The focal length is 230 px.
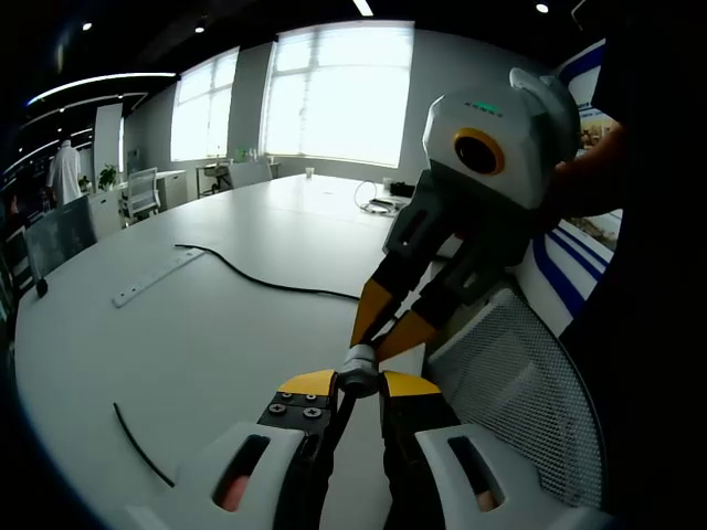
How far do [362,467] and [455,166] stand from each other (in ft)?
0.92

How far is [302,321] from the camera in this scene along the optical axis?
14.69 inches

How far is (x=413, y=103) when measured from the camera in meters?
1.91

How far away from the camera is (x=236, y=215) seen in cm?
81.4

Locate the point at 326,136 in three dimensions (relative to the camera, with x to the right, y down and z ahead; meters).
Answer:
(-0.366, -1.539, 2.415)

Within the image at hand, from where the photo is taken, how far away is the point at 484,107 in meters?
0.07

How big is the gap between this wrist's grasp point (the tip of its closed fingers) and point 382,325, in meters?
0.04

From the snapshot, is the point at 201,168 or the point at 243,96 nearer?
the point at 243,96

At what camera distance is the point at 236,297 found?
399 mm

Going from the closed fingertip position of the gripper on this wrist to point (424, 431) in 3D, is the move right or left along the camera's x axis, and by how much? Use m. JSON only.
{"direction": "right", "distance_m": 0.018}

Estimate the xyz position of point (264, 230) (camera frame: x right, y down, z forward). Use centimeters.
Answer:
(-30.1, -12.2, 70.9)

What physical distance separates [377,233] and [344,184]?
102.9cm

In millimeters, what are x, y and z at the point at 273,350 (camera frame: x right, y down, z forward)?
(-123, 121, 310)

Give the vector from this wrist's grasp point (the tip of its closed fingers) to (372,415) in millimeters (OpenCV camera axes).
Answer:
(15, 119, 125)

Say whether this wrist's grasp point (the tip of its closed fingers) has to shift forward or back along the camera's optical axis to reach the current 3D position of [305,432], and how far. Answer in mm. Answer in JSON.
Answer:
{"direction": "back", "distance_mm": 54}

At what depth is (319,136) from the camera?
243.4 centimetres

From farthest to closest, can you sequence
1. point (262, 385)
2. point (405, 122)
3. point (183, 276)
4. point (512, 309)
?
point (405, 122) > point (183, 276) > point (262, 385) > point (512, 309)

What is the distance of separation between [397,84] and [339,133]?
878 millimetres

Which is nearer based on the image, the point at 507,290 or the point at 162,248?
the point at 507,290

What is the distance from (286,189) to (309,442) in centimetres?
144.1

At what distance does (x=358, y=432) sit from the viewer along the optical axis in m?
0.22

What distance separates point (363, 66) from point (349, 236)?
2473mm

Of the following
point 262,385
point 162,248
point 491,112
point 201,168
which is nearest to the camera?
point 491,112

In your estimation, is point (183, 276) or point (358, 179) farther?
point (358, 179)

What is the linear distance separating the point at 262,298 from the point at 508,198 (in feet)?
1.35

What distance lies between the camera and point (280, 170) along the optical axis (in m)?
2.70

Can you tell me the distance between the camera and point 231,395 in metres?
0.23
